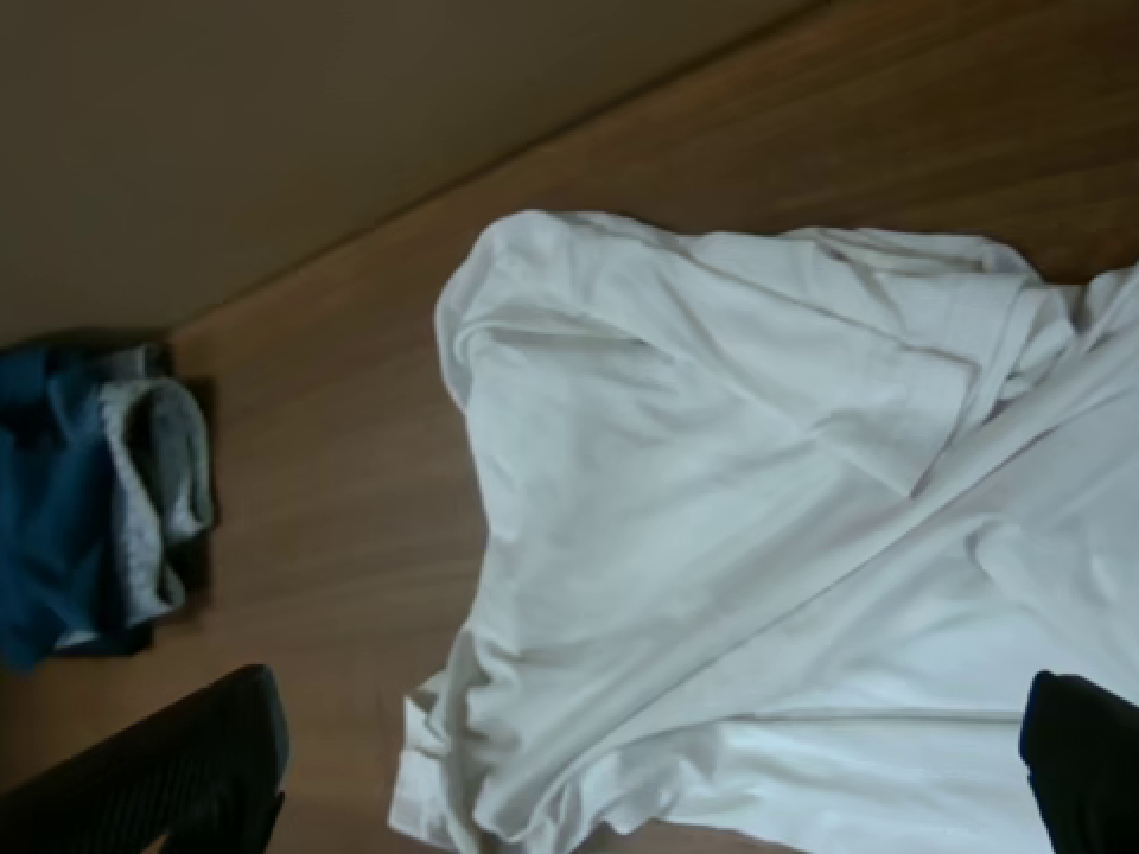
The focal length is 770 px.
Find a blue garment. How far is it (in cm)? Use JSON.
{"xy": [17, 470], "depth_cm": 59.6}
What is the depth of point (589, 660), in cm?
38.0
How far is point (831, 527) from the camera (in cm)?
32.9
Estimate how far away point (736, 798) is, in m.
0.35
